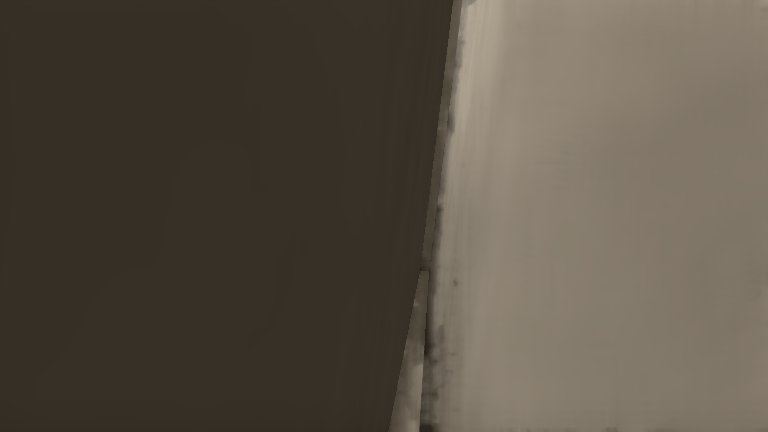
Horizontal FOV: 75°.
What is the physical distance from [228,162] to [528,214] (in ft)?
0.60

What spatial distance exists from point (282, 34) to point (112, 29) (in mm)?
103

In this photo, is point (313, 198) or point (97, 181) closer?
point (97, 181)

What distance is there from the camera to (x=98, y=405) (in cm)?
10.7

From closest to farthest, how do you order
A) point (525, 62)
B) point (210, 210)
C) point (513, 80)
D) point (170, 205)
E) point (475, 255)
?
point (170, 205) → point (210, 210) → point (525, 62) → point (513, 80) → point (475, 255)

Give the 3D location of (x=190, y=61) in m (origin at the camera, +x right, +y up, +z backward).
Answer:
(-0.049, 0.039, -0.127)

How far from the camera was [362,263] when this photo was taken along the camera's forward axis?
1.711 ft

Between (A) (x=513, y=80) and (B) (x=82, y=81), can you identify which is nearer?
(B) (x=82, y=81)

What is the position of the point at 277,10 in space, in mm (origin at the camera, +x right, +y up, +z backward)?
(-39, 76, -184)

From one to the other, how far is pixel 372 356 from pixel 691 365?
719 millimetres

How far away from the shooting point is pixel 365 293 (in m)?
0.58

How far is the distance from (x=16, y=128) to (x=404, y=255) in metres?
1.41

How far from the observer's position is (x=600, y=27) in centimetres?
18.9

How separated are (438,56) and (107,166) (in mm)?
2634

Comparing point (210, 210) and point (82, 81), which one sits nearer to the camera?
point (82, 81)

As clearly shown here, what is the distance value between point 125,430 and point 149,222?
5.0cm

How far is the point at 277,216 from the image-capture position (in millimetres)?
214

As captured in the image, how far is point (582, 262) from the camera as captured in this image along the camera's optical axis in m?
0.18

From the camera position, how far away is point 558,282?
204 mm

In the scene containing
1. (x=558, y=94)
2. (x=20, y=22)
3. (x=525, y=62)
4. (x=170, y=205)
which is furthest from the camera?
(x=525, y=62)

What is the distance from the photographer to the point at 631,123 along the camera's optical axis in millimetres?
146

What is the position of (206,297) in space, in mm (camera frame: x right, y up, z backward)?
(-55, -25, -154)

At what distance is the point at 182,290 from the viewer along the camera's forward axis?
138 millimetres
